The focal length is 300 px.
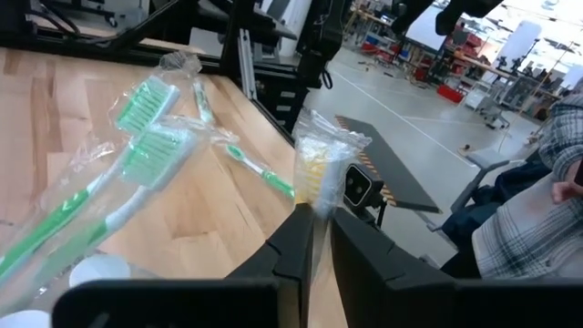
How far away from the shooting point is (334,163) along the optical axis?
0.108m

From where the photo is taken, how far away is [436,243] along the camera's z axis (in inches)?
74.78

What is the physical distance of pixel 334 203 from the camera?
4.19 inches

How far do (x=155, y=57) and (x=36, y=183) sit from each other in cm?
37.3

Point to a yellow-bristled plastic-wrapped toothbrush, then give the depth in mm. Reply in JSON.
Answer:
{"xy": [321, 173], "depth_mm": 108}

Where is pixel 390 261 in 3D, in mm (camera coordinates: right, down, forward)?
(22, 21, 66)

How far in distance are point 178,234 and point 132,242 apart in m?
0.039

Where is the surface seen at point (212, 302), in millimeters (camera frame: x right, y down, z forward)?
(-10, 16, 36)

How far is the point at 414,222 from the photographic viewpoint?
2004 millimetres

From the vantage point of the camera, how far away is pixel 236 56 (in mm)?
637

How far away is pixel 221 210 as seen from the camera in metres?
0.318

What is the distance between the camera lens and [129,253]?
242 mm

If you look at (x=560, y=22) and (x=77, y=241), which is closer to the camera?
(x=77, y=241)

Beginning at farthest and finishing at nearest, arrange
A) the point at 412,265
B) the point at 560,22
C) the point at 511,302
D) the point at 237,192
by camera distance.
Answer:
the point at 560,22 > the point at 237,192 > the point at 412,265 > the point at 511,302

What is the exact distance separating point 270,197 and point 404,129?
349.5 centimetres

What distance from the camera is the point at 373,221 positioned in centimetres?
38.9

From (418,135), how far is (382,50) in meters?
2.011

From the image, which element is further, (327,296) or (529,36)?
(529,36)
